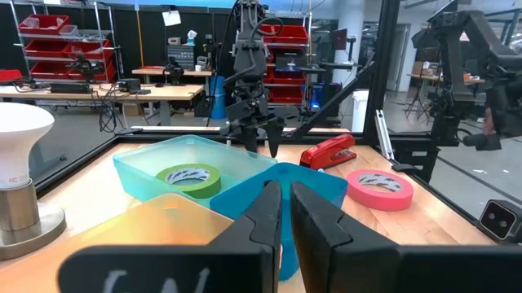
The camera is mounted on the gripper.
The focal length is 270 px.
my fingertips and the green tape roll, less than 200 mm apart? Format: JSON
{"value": false}

